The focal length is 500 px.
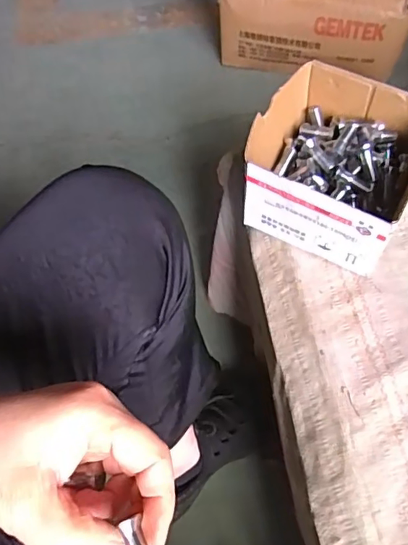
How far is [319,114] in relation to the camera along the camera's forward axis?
1.636 feet

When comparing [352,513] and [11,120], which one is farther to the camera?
[11,120]

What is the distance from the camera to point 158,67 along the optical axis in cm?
111.7

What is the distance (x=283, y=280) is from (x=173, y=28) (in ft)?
3.094

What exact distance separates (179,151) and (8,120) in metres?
0.364

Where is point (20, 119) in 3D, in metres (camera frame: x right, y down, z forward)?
(-0.367, -0.308, 1.061)

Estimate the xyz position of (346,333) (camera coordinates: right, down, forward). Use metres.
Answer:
(0.121, 0.052, 0.416)

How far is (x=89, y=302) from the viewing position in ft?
1.174

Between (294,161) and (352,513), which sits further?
(294,161)

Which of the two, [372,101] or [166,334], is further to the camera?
[372,101]

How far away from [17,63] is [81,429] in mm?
1121

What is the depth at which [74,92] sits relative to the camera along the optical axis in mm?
1102

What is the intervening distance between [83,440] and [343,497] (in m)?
0.220

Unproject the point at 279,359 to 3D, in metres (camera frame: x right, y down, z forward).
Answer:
(0.066, 0.075, 0.426)

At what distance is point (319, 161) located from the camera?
1.527 feet

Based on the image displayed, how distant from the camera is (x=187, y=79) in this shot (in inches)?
42.81

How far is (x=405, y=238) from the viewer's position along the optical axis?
18.30 inches

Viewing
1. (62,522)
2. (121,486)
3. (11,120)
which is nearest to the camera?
(62,522)

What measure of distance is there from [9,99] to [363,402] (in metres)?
0.993

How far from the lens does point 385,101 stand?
0.456 m

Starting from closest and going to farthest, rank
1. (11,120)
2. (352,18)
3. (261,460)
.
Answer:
(261,460) → (352,18) → (11,120)

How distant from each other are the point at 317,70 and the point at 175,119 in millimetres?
599

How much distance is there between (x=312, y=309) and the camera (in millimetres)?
427
